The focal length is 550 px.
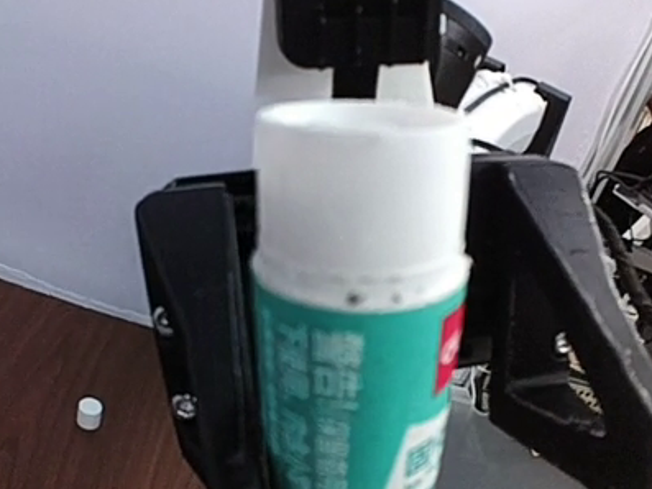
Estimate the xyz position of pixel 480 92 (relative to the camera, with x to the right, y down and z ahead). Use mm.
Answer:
(113, -113, 388)

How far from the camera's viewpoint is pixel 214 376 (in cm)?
7.8

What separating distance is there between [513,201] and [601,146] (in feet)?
2.16

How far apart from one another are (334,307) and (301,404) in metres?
0.01

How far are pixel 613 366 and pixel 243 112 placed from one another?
608mm

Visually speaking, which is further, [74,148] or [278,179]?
[74,148]

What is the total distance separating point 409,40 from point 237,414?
0.09 meters

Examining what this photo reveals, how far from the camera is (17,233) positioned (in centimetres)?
67.4

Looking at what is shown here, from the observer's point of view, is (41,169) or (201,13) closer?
(201,13)

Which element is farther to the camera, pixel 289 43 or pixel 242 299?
pixel 289 43

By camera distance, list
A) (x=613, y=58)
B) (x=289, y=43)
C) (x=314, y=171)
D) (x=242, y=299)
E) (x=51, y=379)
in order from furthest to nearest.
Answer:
(x=613, y=58) > (x=51, y=379) > (x=289, y=43) > (x=242, y=299) > (x=314, y=171)

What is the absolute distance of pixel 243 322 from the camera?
0.09 metres

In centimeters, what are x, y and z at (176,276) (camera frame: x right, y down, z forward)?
(-2.6, 0.5, 9.4)

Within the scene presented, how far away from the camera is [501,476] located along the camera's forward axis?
0.65m

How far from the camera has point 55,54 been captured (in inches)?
23.20

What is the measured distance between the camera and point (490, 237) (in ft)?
0.39

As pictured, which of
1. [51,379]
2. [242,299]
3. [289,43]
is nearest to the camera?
[242,299]

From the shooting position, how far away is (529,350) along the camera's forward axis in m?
0.12

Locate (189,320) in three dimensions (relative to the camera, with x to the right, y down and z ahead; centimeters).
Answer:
(-2.2, 1.2, 8.7)

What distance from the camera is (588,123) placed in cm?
66.7

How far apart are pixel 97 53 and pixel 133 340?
1.141 feet

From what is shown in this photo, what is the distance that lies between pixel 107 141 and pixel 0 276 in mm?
246

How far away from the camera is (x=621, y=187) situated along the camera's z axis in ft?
2.12
